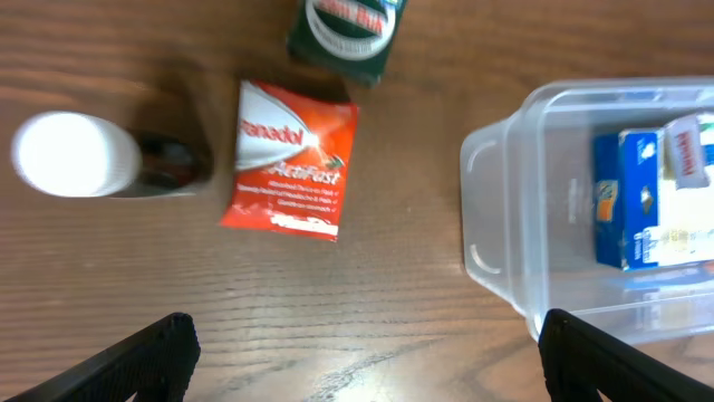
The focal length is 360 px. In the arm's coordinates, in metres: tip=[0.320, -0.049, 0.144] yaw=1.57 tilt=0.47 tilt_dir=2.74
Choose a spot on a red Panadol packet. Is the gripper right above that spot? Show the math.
Red Panadol packet: at (296, 128)
Spot straight below the gripper: (313, 245)
Gap right in the picture ≈ -0.013 m
Gap up in the picture ≈ 0.072 m
Picture right, in the arm's axes = (cos(yaw), sin(yaw)) = (cos(1.57), sin(1.57)) = (0.001, 1.000)
Picture up, in the arm's axes = (-sin(yaw), cos(yaw)) = (-1.000, 0.001)
Move = gap right × picture right + gap up × picture up = -0.013 × (0.001, 1.000) + 0.072 × (-1.000, 0.001) = (-0.072, -0.013) m
New position = tip + move = (0.320, -0.049) + (-0.072, -0.013) = (0.248, -0.062) m
Distance to move = √((-0.072)² + (-0.013)²) = 0.073 m
Lined up (within 0.02 m)? 0.073 ≥ 0.02, so no
